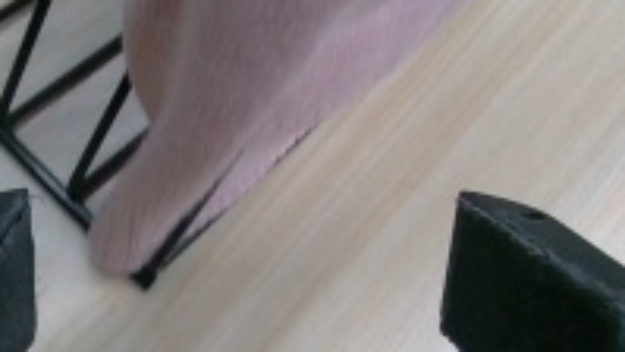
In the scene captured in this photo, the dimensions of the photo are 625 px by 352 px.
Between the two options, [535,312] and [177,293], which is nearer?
[535,312]

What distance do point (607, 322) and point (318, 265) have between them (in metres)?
0.14

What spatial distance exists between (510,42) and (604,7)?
49mm

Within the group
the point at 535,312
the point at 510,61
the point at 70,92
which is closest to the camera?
the point at 535,312

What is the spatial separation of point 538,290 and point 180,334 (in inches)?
4.82

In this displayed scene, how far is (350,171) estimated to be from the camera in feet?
0.74

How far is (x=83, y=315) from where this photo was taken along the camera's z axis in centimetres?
18.0

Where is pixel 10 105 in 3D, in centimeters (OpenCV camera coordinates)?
(-9.3, -2.2, 19.9)

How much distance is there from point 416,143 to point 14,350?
0.568ft

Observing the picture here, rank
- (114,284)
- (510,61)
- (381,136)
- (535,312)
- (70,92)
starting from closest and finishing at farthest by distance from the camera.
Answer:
(535,312) < (114,284) < (70,92) < (381,136) < (510,61)

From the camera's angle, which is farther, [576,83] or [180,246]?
[576,83]

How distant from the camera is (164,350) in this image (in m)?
0.18

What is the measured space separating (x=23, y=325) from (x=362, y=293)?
0.13 m

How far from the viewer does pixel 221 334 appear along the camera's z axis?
19.1 centimetres

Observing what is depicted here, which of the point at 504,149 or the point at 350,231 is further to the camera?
the point at 504,149

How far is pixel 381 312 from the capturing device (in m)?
0.21

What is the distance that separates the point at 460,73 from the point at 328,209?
76 millimetres

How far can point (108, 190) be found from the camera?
0.651ft

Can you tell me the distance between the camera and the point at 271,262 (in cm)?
20.5

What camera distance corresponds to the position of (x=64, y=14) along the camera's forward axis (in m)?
0.22

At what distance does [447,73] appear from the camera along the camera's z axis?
0.26 meters

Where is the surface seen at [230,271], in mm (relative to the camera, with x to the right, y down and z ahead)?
(-24, 28, 200)

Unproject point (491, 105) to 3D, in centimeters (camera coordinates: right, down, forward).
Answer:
(6.1, -2.4, 25.5)
